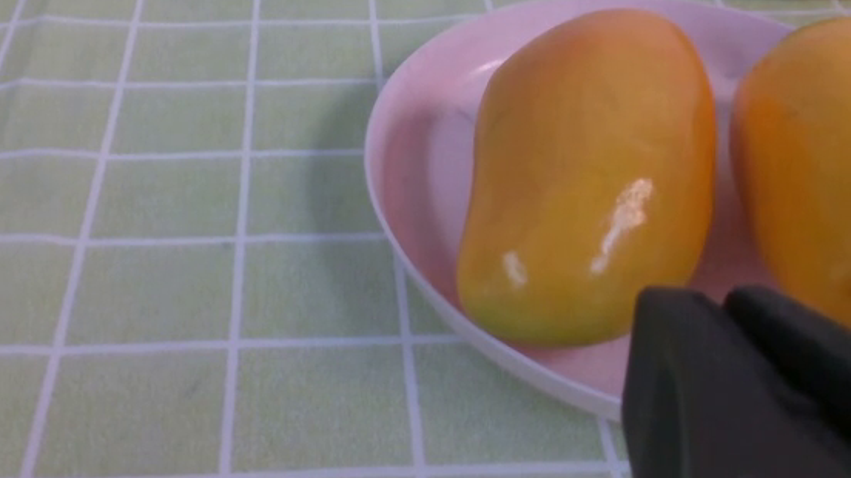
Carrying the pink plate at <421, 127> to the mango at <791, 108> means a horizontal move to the right in the frame.
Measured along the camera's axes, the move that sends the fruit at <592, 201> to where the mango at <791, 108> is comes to 6cm to the right, 2cm up and 3cm forward.
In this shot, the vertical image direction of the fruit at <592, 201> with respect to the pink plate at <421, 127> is down.
